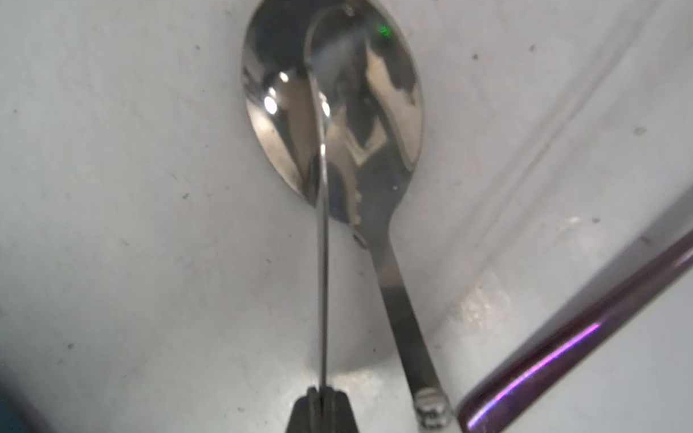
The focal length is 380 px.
1. Estimate, in the real 3D scene, the distance from pixel (503,32) to pixel (150,270).
About 10.2cm, straight-line.
2. How far away does the purple handle @ (677,269) sit from the point where this was shot?
The depth is 9.2cm.
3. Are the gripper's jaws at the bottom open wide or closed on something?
They are closed on a thin metal handle.
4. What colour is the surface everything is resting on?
White
5. Say whether the silver spoon @ (324,240) sits closer to the lens than pixel (99,403) does. Return a boolean.
True
6. If I drew a straight line from the silver spoon @ (324,240) to the purple handle @ (677,269), how long would it be?
About 8.0cm, straight-line.
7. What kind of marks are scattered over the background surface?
Small dark specks
